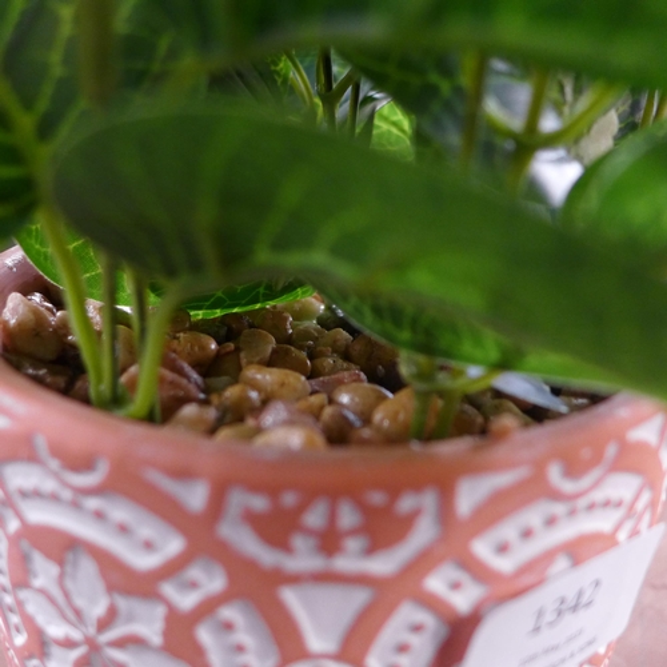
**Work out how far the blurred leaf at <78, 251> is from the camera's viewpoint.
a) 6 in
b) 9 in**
b)

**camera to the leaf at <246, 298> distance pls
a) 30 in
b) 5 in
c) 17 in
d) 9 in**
d)

